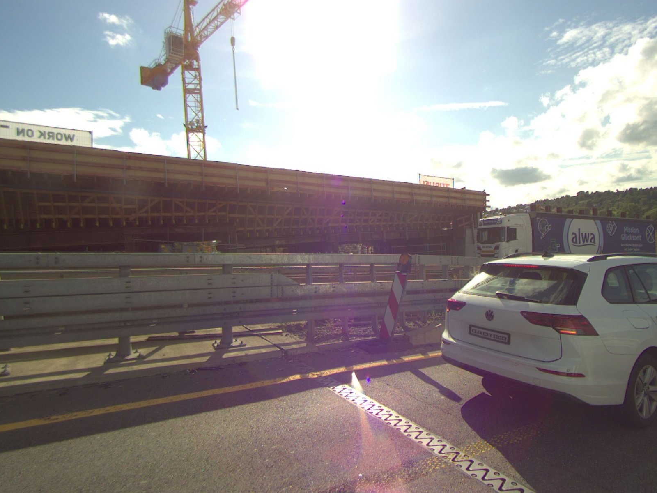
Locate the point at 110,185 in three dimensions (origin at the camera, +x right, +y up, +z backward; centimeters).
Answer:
(-1148, 308, -2195)

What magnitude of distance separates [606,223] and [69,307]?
33.3 m

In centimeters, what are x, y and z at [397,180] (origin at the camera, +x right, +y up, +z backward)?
(481, 444, -2795)

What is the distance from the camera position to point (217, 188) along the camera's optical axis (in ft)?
76.1

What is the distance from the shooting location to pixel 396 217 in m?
30.9

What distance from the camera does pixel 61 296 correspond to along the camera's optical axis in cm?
486

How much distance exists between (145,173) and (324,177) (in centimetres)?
998

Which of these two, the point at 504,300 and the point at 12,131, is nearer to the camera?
the point at 504,300

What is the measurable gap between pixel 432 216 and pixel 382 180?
7.37m

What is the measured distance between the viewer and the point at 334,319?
25.5 ft

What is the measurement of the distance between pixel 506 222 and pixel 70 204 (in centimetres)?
2537

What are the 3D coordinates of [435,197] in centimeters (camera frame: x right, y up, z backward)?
(798, 349, -2980)

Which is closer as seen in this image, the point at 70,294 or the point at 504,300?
the point at 504,300

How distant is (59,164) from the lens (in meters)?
18.5

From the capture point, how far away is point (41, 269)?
19.2ft

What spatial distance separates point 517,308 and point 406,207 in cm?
2767

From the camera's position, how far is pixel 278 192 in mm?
24733

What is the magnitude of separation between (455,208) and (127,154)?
2382 centimetres

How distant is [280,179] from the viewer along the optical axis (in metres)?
23.7

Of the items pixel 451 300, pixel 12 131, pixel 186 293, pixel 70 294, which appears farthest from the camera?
pixel 12 131

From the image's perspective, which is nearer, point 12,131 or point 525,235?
point 12,131

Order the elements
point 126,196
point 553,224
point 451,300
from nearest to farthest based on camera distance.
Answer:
point 451,300 → point 126,196 → point 553,224

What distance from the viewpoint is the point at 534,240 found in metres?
25.5
